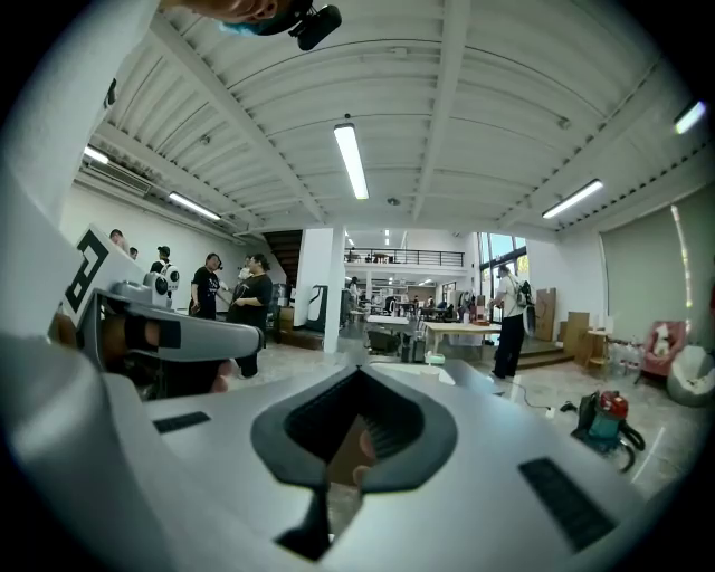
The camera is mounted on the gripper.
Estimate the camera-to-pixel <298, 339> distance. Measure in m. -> 2.62 m.
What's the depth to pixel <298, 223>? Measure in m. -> 2.64 m.
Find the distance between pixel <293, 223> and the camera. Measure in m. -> 2.65 m.
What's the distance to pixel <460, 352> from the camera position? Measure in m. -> 2.19 m.
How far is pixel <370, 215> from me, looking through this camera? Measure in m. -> 2.49 m.
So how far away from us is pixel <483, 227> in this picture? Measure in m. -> 2.18 m.
